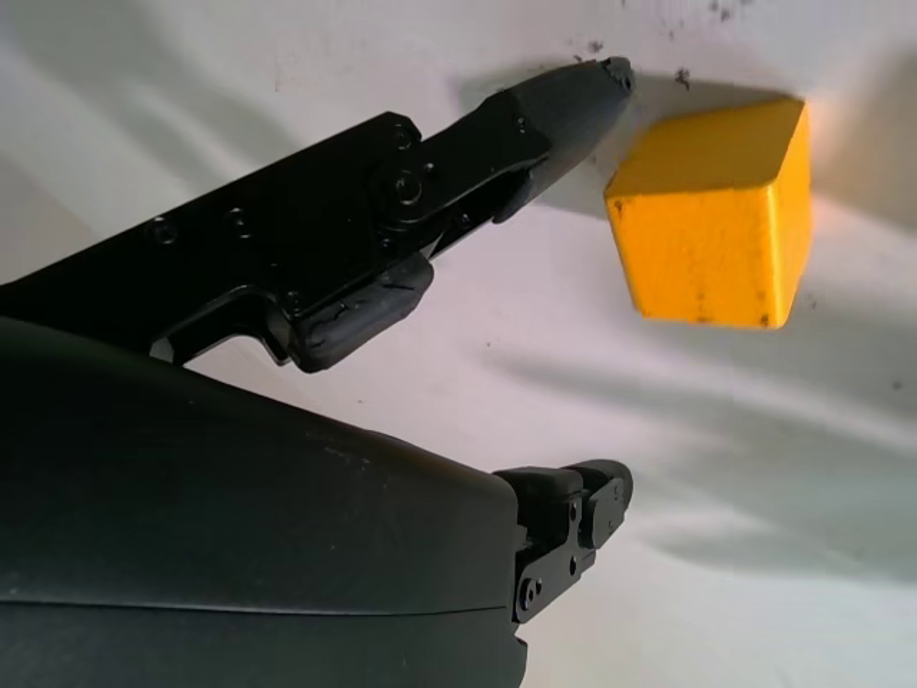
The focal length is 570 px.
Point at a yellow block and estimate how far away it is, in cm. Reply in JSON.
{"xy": [708, 201], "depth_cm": 14.6}
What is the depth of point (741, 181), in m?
0.142
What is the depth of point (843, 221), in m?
0.183
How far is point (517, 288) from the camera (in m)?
0.277
